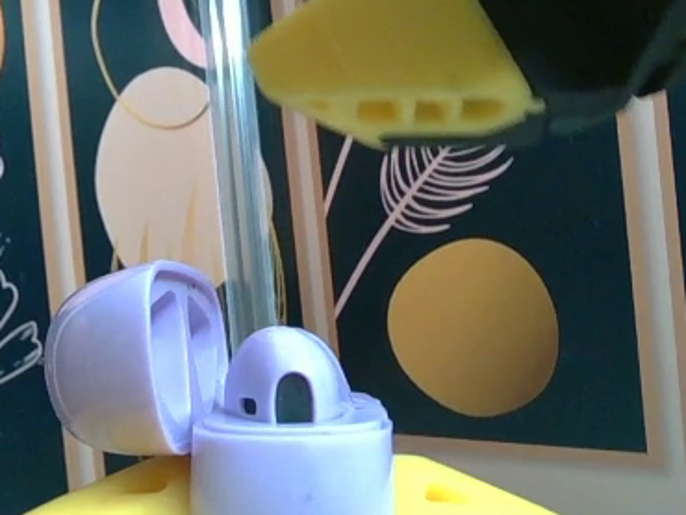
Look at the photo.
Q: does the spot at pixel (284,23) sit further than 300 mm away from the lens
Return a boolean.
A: false
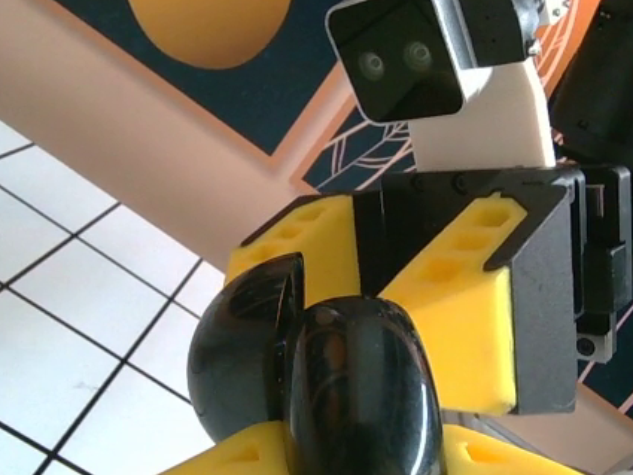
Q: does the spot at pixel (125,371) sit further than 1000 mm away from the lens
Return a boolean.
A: false
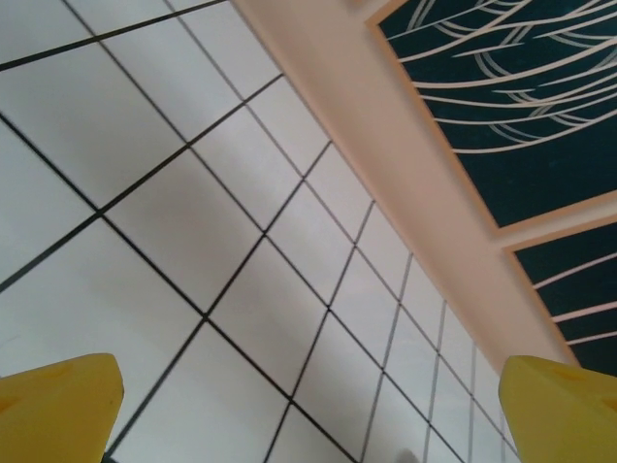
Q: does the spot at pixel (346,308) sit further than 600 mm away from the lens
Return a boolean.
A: false
